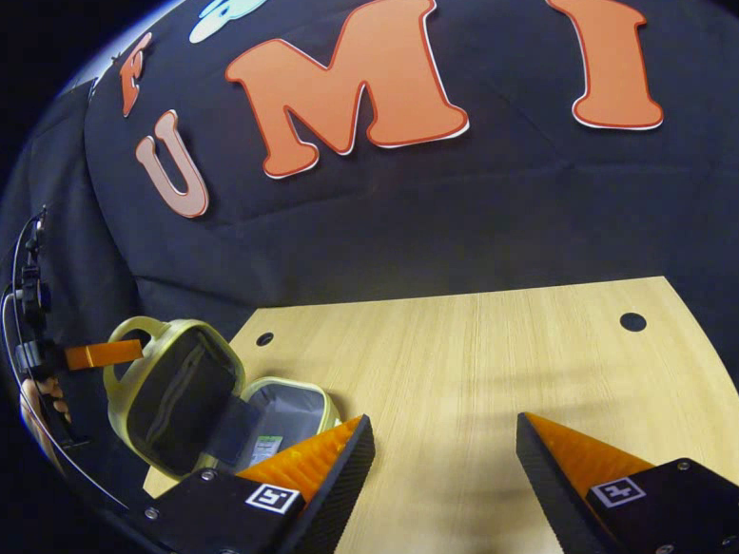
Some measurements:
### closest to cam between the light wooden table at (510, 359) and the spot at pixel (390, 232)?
The light wooden table at (510, 359)

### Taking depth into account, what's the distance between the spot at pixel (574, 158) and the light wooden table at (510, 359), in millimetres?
387 millimetres

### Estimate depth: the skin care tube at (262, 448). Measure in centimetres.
43.5 centimetres

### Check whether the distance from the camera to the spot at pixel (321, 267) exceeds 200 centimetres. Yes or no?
No

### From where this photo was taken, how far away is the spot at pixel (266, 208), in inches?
23.3 inches

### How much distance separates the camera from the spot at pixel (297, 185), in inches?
21.0 inches

